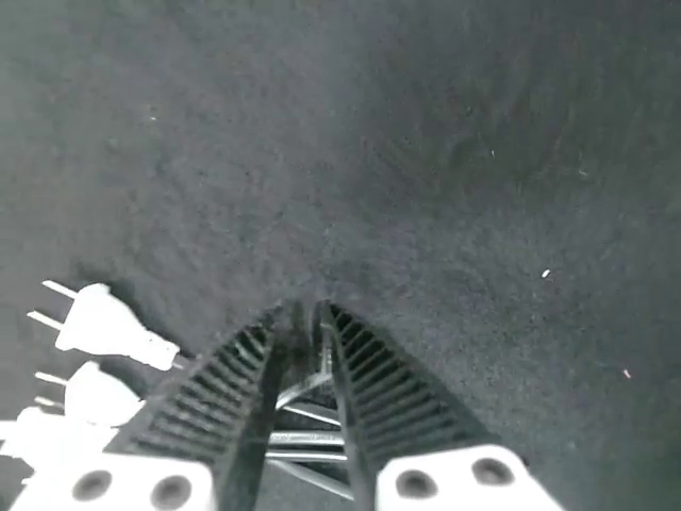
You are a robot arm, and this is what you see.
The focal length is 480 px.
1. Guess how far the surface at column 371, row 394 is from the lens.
9.6 centimeters
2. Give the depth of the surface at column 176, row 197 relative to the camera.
16.5 centimeters
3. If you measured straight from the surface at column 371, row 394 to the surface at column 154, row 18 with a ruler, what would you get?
13.4 centimeters
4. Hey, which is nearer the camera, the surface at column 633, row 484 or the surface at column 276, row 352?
The surface at column 276, row 352
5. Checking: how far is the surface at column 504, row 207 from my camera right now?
13.7 centimeters
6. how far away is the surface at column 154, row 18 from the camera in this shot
15.4 centimeters
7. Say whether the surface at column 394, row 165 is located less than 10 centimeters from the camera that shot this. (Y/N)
N
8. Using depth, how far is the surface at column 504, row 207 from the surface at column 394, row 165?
3.4 centimeters
